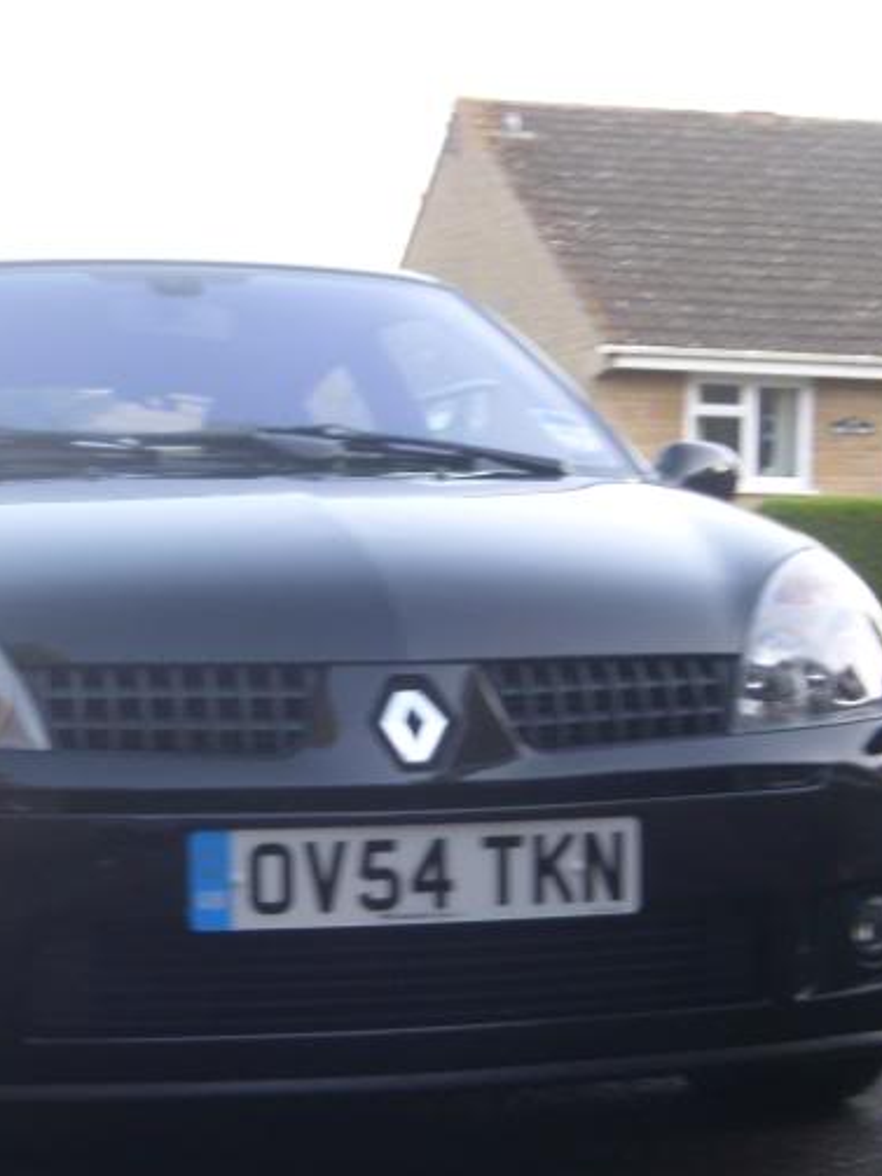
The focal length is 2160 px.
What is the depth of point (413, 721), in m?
2.395
